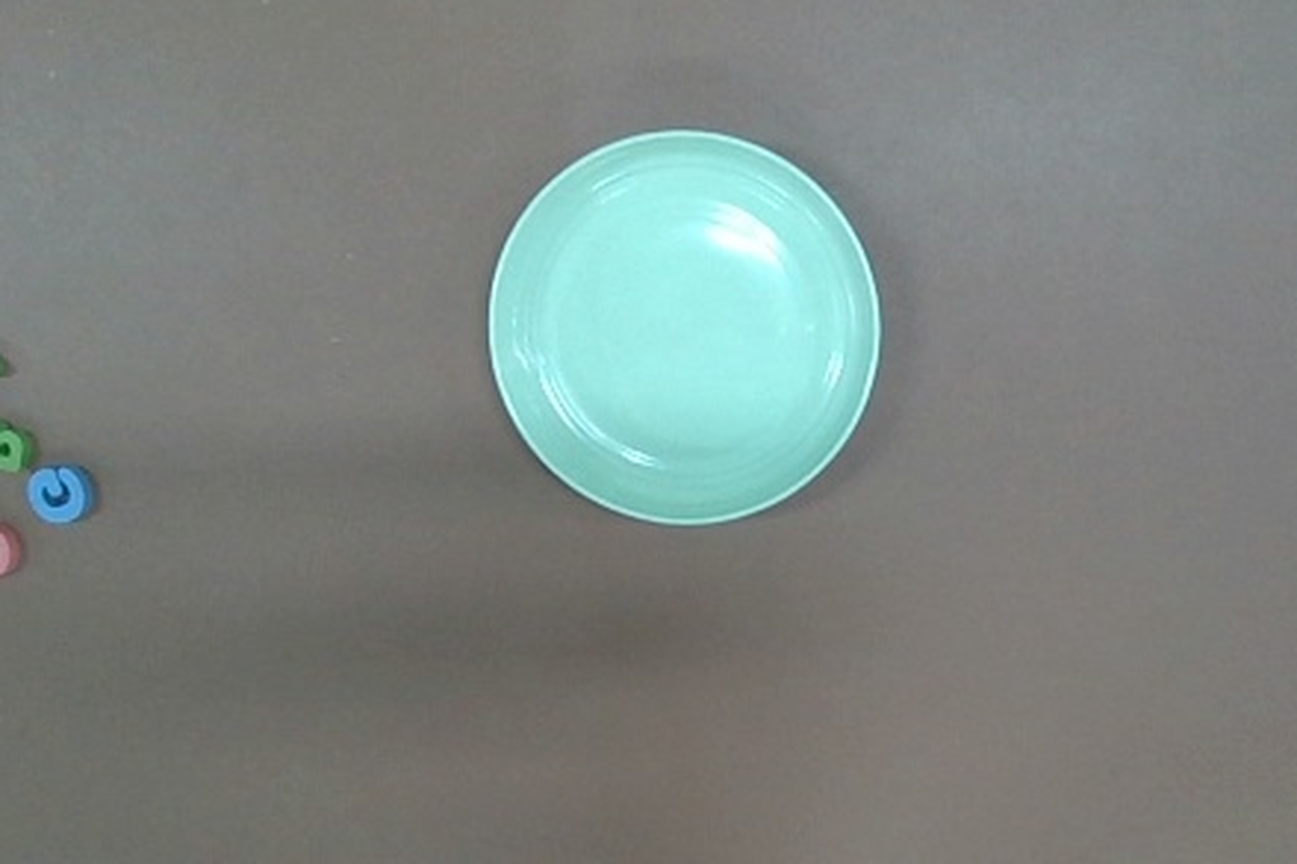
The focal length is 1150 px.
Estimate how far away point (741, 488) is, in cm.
60.3
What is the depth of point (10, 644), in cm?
64.7
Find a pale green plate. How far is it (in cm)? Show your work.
Location: (682, 328)
Edges: (683, 131), (683, 523)
Span in pixels = 523 - 131 = 392 px
Actual span: about 19.9 cm
Depth = focal length * actual span / span in pixels = 1150 * 19.9 / 392 = 58.4 cm
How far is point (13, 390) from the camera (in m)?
0.616
